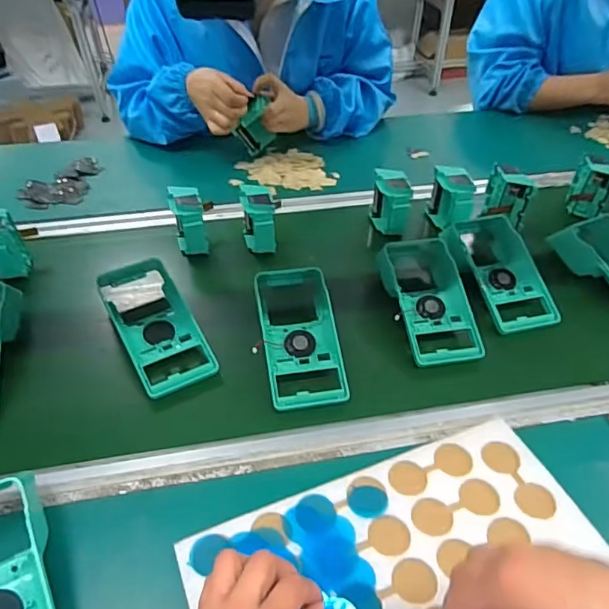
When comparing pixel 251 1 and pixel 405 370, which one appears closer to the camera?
pixel 405 370

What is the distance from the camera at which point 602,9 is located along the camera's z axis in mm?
1026

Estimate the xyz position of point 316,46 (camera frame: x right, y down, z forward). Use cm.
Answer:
(2.1, -45.6, 95.4)

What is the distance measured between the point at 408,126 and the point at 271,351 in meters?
0.750

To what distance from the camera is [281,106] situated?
894 mm

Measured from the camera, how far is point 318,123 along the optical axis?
0.981 m

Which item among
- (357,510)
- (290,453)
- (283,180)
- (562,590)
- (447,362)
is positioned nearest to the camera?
(562,590)

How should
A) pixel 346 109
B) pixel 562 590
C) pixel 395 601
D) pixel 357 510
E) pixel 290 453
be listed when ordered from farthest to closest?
pixel 346 109, pixel 290 453, pixel 357 510, pixel 395 601, pixel 562 590

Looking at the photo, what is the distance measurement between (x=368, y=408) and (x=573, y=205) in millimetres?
531

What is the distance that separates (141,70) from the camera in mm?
983

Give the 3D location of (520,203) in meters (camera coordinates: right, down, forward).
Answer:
(0.314, -0.142, 0.731)

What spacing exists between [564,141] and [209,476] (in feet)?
3.206

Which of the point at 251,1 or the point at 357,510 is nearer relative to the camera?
the point at 357,510

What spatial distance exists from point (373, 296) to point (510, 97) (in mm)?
739

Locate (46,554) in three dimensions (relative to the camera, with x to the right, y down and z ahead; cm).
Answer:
(-21.2, 20.5, 36.8)

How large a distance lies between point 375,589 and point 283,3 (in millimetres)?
942

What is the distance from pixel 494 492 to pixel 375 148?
2.488ft

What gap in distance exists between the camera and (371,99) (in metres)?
1.024

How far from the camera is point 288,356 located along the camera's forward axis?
52.6cm

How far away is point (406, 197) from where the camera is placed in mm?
710

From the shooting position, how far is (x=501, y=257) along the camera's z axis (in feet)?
2.263

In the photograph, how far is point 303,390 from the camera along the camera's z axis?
1.636ft

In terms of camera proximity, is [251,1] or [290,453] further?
[251,1]
